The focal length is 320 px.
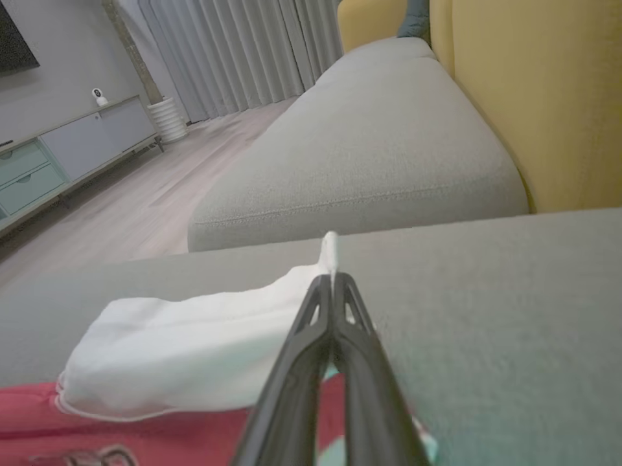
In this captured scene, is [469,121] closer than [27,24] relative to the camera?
Yes

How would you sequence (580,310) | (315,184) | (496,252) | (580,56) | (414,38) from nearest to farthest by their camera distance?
(580,310) → (496,252) → (580,56) → (315,184) → (414,38)

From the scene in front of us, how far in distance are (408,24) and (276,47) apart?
70.80 inches

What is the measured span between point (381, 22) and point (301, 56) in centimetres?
135.5

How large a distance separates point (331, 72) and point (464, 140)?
1242 mm

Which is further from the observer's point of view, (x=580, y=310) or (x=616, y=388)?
(x=580, y=310)

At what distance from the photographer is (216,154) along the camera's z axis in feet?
7.869

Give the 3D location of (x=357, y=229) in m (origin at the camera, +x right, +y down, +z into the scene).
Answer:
(0.068, -0.005, 0.463)

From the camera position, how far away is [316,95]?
1.094m

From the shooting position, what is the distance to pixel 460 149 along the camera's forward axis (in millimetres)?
470

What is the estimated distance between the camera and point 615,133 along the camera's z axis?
300 mm

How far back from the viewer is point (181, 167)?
7.716 ft

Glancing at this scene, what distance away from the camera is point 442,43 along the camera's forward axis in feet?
4.729

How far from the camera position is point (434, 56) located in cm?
136.1

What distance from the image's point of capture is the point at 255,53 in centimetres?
343.9

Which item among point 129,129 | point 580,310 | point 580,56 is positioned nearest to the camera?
point 580,310

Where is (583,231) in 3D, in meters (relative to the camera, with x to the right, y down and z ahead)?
(0.201, -0.002, 0.221)

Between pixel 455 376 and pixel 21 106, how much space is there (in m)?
3.107

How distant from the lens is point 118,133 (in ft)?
8.670

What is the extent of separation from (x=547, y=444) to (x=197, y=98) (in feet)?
14.177

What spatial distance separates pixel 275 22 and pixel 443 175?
3441mm

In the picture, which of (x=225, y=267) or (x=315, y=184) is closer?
(x=225, y=267)

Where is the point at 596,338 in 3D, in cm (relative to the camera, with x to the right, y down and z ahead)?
(14.5, 5.3, 14.7)
